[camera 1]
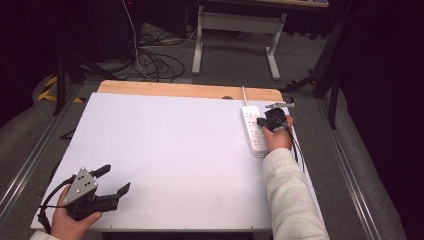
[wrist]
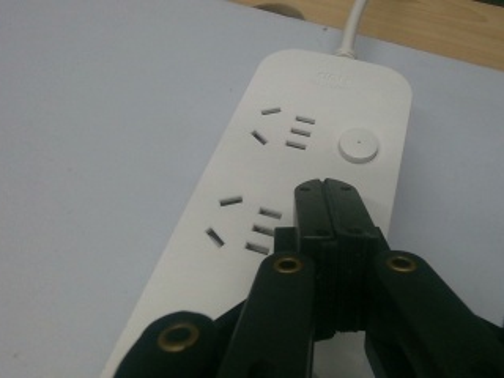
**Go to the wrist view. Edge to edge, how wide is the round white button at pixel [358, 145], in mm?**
roughly 14 mm

